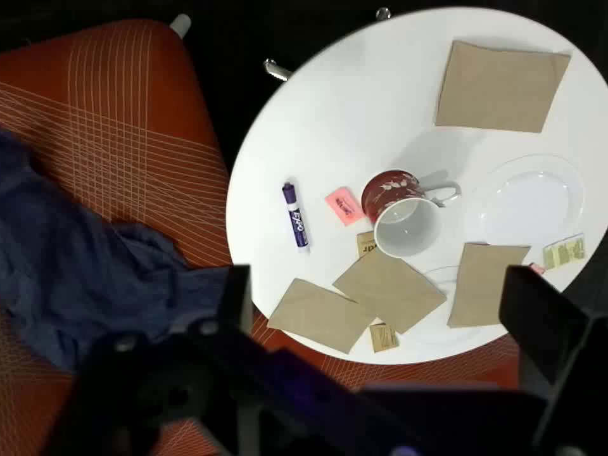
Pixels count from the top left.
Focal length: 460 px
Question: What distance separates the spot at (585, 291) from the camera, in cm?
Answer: About 180.6 centimetres.

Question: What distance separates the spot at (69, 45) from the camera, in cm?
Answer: About 81.4 centimetres.

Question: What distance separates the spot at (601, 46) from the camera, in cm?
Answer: About 132.7 centimetres.

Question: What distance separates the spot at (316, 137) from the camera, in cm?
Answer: About 63.5 centimetres.

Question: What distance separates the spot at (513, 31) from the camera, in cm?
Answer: About 59.5 centimetres.

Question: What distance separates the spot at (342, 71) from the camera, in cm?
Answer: About 59.2 centimetres.

